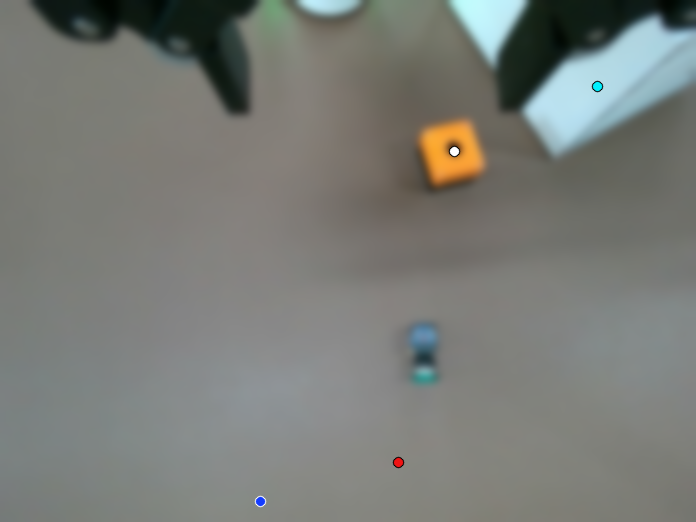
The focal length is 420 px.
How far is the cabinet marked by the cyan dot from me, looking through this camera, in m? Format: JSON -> {"result_m": 0.517}
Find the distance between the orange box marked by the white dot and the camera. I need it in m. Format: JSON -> {"result_m": 0.620}
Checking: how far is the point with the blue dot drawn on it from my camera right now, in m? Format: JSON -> {"result_m": 0.567}
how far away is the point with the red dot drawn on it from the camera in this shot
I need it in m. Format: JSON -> {"result_m": 0.581}
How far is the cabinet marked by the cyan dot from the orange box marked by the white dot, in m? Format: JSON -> {"result_m": 0.192}
